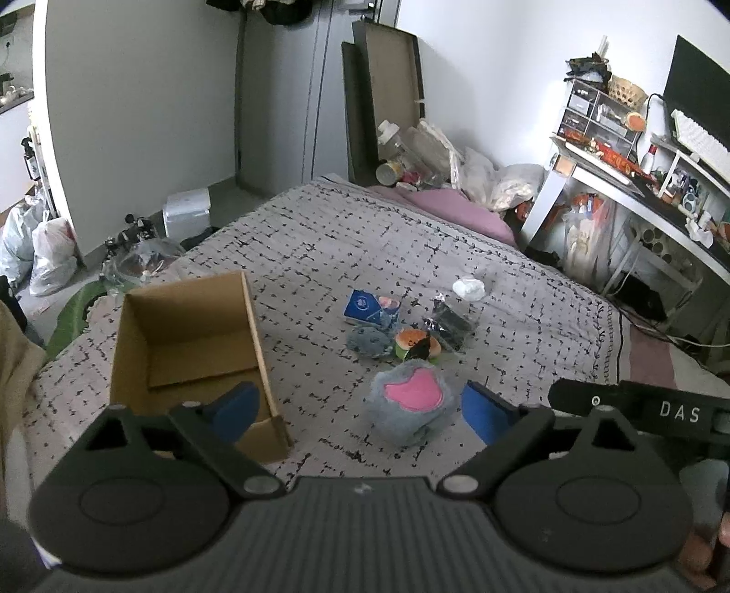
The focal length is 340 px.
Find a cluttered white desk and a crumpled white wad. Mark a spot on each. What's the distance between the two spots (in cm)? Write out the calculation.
Cluttered white desk: pixel (616, 183), depth ≈ 48.3 cm
Crumpled white wad: pixel (469, 288), depth ≈ 49.7 cm
Offset in the image plane ≈ 38.7 cm
Depth offset = 49.7 - 48.3 = 1.4 cm
Total distance = √(offset in the image plane² + depth offset²) = √(38.7² + 1.4²) = 38.7 cm
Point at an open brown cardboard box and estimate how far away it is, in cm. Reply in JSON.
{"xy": [192, 361], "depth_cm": 37.6}
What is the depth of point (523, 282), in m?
0.560
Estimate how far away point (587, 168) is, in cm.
50.2
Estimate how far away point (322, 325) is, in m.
0.452
